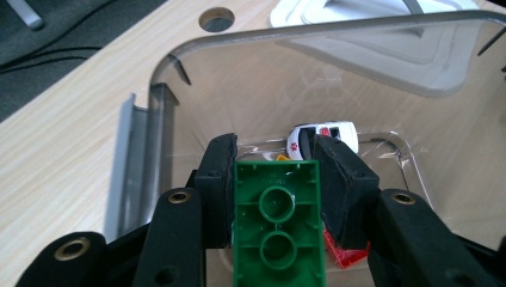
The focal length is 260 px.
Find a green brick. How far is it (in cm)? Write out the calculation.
Location: (278, 238)
Edge pixels: (234, 224), (320, 222)
Apparent size = √((320 - 234)² + (224 - 222)²) = 86 px
Actual size ≈ 2.8 cm
Depth = focal length × actual size / apparent size = 260 × 2.8 / 86 = 8.5 cm
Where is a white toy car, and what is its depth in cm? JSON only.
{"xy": [339, 129], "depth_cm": 22.3}
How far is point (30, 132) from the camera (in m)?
0.295
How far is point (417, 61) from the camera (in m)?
0.192
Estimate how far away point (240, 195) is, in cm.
8.9
